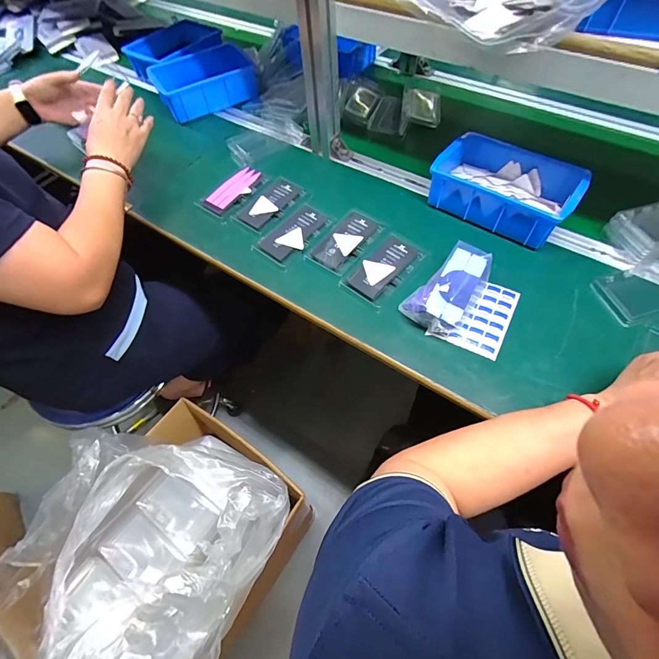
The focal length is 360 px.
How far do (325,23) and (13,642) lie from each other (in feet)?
3.581

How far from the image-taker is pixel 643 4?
331 millimetres

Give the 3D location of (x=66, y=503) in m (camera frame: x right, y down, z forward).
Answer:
(-0.437, 0.288, 0.600)

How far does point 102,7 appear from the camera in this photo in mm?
962

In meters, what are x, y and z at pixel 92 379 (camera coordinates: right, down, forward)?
(-0.428, 0.091, 0.653)

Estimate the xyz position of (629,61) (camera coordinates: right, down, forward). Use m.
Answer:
(0.309, -0.277, 0.374)

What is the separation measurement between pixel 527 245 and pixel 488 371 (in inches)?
8.26

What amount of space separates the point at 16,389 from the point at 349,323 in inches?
22.85

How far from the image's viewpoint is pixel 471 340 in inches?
18.24

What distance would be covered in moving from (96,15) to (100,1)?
40 mm

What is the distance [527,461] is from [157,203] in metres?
0.647

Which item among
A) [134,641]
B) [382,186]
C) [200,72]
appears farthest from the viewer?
[200,72]

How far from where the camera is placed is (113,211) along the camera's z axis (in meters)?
0.522

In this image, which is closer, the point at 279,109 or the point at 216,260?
the point at 216,260

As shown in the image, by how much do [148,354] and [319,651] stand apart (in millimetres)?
672

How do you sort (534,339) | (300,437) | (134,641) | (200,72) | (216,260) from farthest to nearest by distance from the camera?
(300,437), (200,72), (216,260), (534,339), (134,641)

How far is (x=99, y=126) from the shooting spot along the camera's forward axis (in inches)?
22.07

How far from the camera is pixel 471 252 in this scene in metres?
0.492

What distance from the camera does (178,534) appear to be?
58.0 centimetres

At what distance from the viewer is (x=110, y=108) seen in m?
0.565

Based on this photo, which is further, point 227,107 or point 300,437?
point 300,437

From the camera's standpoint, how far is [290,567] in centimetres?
97.9
